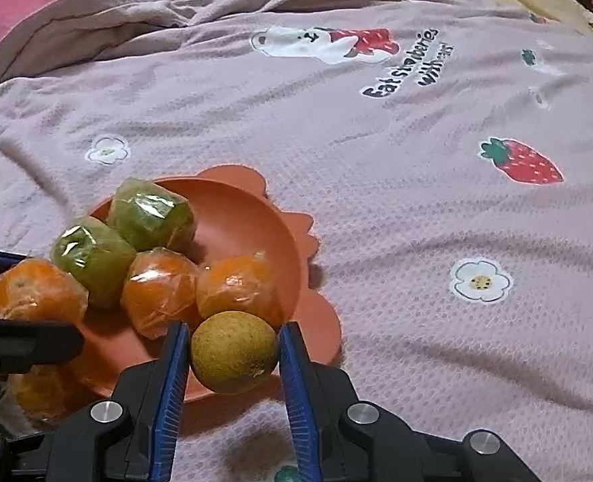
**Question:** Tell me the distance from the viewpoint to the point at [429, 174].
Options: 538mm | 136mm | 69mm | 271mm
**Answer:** 271mm

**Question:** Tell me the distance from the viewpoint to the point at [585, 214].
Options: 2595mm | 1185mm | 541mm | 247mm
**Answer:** 247mm

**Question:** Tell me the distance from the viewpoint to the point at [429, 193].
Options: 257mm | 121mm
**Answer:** 257mm

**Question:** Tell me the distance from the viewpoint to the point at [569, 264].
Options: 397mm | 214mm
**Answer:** 214mm

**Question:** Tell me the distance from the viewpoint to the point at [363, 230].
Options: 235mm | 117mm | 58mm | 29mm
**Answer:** 235mm

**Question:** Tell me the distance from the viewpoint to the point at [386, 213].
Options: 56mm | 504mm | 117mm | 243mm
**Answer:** 243mm

